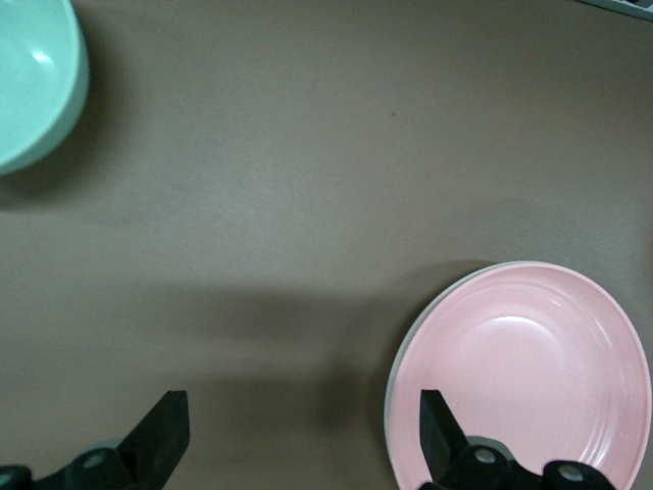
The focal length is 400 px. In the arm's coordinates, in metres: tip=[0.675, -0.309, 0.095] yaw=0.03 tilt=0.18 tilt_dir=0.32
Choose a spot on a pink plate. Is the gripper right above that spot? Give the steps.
Pink plate: pixel (532, 352)
Where the gripper would land: (288, 337)
Error right in the image ≈ 0.177 m
Error up in the image ≈ -0.021 m
Image right, in the arm's axes = (cos(yaw), sin(yaw)) = (cos(0.03), sin(0.03)) = (1.000, 0.030)
Image up, in the arm's axes = (-sin(yaw), cos(yaw)) = (-0.030, 1.000)
Move = error right · image right + error up · image up = 0.177 · (1.000, 0.030) + (-0.021) · (-0.030, 1.000) = (0.178, -0.016) m
Target = tip + move = (0.675, -0.309) + (0.178, -0.016) = (0.853, -0.325) m
Length of the move = √(0.178² + (-0.016)²) = 0.179 m
Lined up (within 0.02 m)? 0.179 ≥ 0.02, so no
